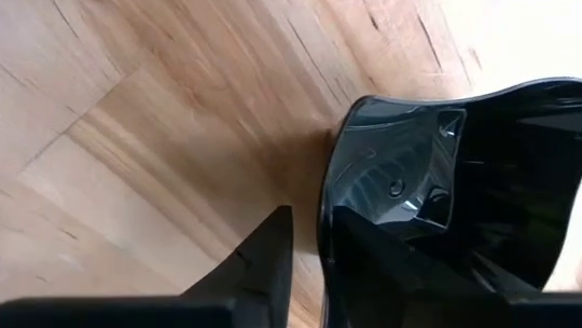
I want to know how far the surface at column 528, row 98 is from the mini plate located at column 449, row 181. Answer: Approximately 1.4 inches.
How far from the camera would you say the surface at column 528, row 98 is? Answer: Approximately 4.3 inches.
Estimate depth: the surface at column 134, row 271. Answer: Approximately 4.4 inches.
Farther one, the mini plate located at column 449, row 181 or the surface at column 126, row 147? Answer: The mini plate located at column 449, row 181.
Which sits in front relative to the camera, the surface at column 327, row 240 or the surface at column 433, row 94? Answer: The surface at column 327, row 240.
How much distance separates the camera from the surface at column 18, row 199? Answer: Approximately 3.6 inches.
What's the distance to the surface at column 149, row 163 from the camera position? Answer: Approximately 3.9 inches.
